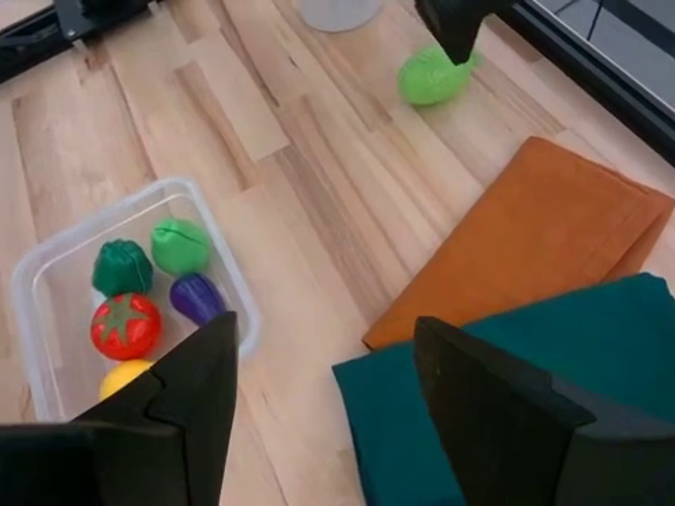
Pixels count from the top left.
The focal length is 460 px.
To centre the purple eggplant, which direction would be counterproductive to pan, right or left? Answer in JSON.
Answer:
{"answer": "right"}
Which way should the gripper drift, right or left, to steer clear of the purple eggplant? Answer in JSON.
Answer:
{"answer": "right"}
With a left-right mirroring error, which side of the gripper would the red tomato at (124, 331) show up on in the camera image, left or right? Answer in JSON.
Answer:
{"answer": "right"}
